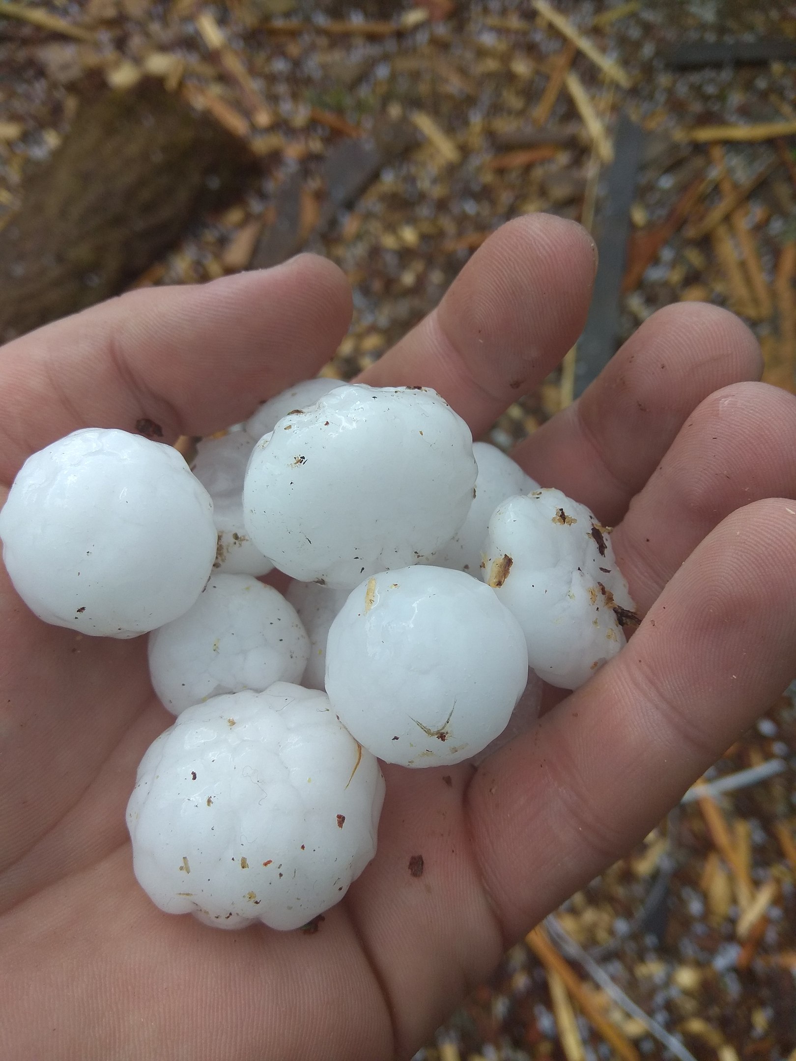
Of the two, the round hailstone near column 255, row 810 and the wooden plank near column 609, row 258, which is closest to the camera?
round hailstone
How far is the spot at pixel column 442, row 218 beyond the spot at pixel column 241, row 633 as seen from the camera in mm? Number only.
132
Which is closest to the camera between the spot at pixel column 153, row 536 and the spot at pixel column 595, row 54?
spot at pixel column 153, row 536
